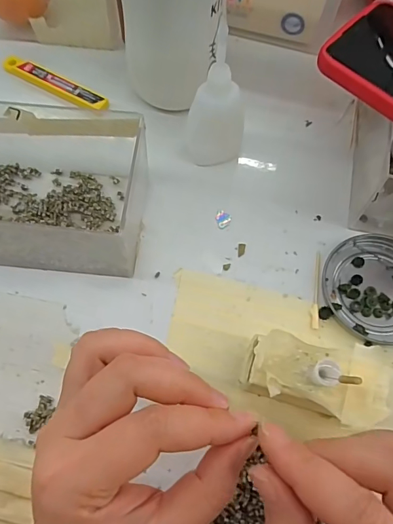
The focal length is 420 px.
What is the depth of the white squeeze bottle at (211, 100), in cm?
29.7
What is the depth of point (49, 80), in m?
0.36
